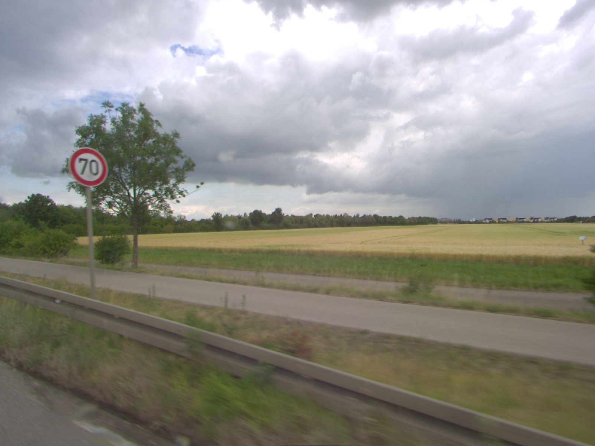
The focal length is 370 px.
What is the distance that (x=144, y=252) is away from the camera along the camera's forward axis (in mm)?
31314

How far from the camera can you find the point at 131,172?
51.5ft

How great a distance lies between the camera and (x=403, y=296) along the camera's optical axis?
346 inches

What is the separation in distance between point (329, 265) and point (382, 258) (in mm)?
4099

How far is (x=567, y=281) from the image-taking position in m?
13.0

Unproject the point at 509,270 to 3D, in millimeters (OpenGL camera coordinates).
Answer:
(9531, -2055, -15924)

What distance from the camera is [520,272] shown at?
1538cm

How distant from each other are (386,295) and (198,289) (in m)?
5.00

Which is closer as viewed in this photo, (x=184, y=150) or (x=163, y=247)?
(x=184, y=150)

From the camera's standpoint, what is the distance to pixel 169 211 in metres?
16.1

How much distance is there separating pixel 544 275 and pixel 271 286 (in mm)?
11446

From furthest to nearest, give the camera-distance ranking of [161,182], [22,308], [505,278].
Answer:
[161,182], [505,278], [22,308]

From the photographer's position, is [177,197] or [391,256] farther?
[391,256]

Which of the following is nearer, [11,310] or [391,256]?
[11,310]

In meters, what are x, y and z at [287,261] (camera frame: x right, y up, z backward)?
(-0.58, -2.22, -21.64)

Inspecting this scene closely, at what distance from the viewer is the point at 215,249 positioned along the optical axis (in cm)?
3069

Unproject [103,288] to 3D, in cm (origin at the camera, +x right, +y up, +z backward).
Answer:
(-512, -169, -990)

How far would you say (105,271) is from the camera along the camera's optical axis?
13871mm

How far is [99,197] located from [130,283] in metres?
4.75

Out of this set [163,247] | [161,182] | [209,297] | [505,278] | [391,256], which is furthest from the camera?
[163,247]

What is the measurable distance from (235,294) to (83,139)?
30.2 ft

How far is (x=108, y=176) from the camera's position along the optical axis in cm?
630

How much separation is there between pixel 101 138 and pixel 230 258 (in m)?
12.7
